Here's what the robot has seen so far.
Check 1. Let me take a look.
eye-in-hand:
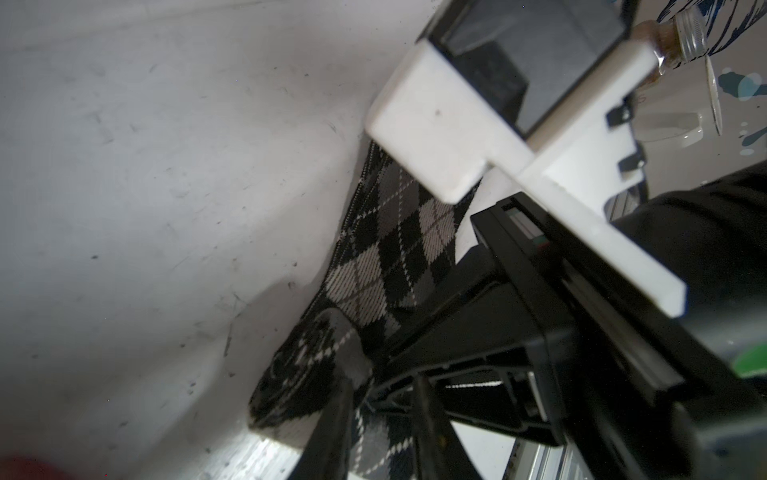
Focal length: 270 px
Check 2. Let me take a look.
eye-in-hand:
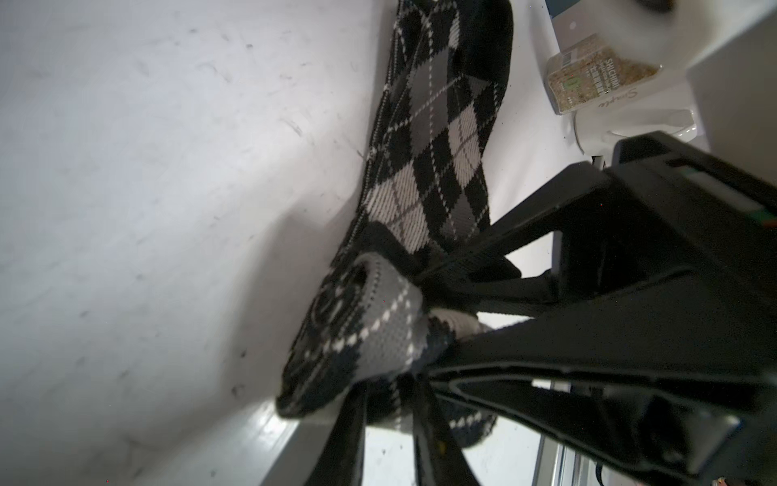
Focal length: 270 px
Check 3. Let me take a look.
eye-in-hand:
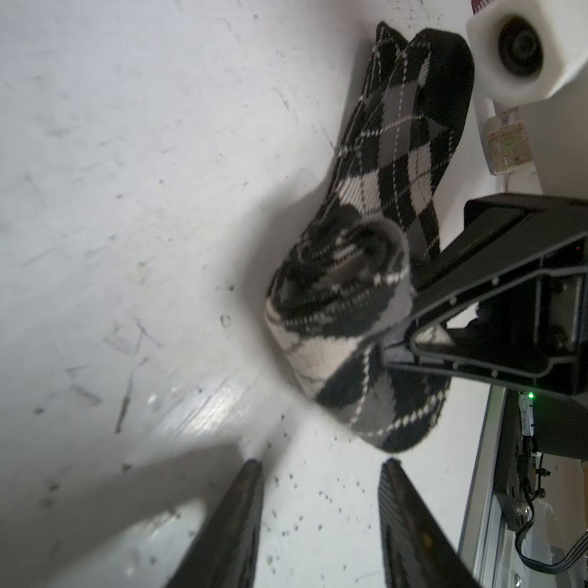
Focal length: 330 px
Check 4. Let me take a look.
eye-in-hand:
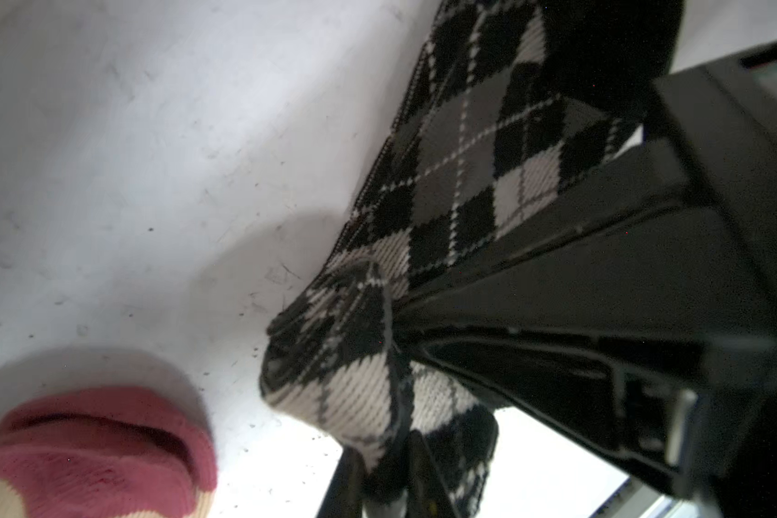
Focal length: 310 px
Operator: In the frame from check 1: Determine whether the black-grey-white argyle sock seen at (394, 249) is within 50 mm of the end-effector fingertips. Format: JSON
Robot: {"answer": false}
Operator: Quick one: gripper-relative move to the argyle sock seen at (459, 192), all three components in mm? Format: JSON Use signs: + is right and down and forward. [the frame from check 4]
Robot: {"right_mm": 30, "down_mm": -60, "forward_mm": 53}
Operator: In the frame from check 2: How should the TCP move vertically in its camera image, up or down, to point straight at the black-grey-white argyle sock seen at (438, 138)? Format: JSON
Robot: {"answer": "up"}
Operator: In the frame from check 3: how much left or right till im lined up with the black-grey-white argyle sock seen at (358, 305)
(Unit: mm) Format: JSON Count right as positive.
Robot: {"right_mm": 12}
